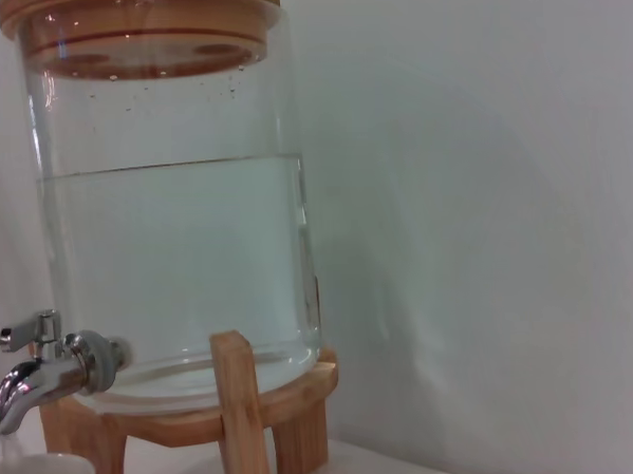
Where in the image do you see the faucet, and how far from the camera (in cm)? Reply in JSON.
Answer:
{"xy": [34, 377], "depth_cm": 30.8}

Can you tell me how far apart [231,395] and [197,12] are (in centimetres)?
18.4

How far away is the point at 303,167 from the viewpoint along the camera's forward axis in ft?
1.644

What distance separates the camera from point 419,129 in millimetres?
428

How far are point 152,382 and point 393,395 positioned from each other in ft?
0.692

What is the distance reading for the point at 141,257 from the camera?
12.77 inches

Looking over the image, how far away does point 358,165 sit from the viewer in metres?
0.467

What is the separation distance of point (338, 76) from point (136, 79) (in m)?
0.186

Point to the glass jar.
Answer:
(174,215)

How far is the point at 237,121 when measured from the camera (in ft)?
1.097

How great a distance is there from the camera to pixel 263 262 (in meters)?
0.340

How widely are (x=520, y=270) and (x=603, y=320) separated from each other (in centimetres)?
5.5

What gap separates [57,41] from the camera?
0.314 m

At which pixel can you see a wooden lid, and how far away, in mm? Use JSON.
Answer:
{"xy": [137, 6], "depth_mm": 303}

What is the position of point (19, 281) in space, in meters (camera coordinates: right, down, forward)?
(-0.403, 0.060, 0.875)

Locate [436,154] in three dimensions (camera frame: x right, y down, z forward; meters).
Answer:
(0.079, -0.054, 0.423)

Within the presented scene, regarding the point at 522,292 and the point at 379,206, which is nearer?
the point at 522,292

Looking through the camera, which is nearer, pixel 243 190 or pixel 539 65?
pixel 243 190

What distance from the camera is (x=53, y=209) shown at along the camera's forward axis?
0.335m

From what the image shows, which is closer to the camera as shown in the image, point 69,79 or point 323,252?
point 69,79
